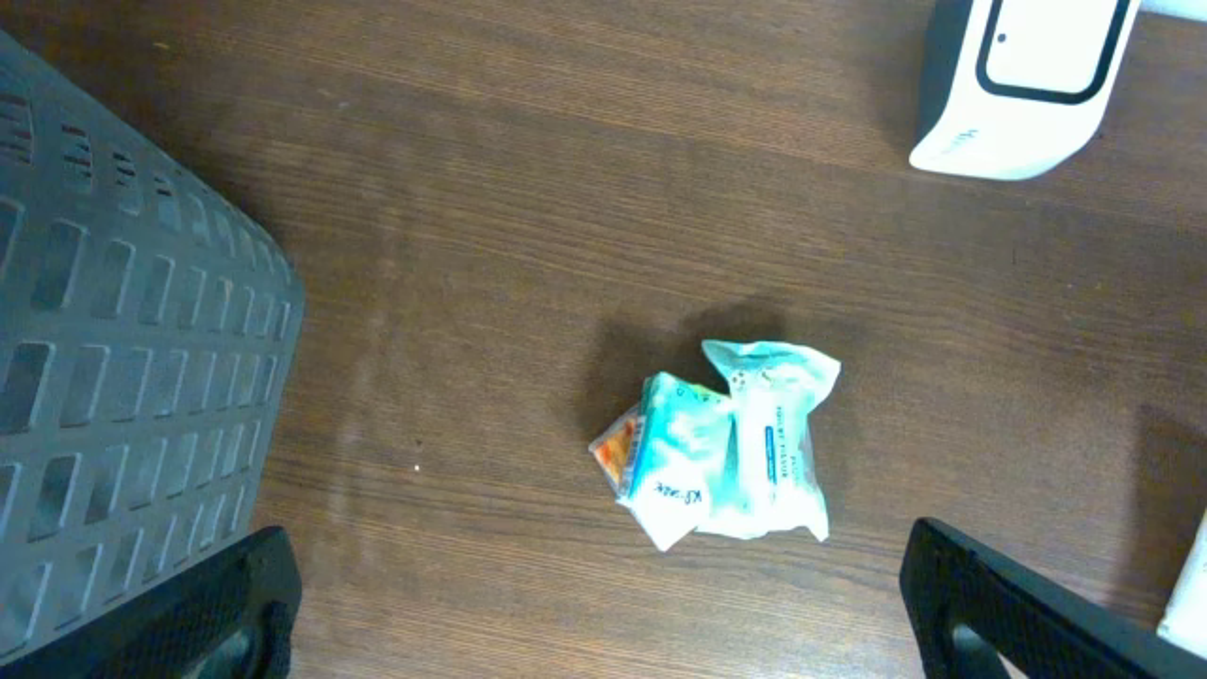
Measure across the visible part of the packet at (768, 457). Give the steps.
Actual size ≈ 10.9 cm
Edges: (766, 531), (772, 343)
Apparent size = √((772 − 766)² + (531 − 343)²) = 188 px
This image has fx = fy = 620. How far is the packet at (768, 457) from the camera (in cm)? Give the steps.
Depth = focal length × actual size ÷ apparent size = 620 × 10.9 ÷ 188 = 35.9 cm
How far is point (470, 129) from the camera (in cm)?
40.2
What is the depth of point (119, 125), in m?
0.22
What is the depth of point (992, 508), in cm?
38.9
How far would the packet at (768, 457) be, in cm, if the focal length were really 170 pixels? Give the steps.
Depth = focal length × actual size ÷ apparent size = 170 × 10.9 ÷ 188 = 9.9 cm
